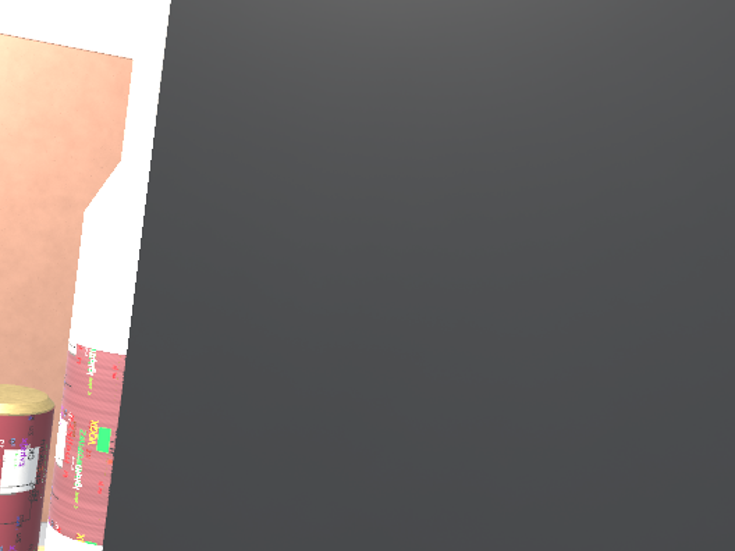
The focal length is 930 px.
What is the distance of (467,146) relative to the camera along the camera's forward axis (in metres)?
0.298

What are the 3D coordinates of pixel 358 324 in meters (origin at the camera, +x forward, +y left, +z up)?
(0.308, 0.003, -0.016)

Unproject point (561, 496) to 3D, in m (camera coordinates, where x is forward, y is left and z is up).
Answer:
(0.295, -0.061, -0.070)

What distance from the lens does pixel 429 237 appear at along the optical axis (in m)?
0.302

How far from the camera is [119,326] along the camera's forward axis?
53.1 centimetres

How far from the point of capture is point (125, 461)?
32.9 cm

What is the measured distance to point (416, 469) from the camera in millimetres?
305

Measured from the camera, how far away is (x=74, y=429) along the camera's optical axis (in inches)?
21.40

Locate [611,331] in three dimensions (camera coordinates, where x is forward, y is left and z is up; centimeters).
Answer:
(29.0, -7.5, -1.7)

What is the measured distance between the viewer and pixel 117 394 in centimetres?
53.4

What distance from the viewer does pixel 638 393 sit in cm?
28.9

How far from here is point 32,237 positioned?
105.61 inches
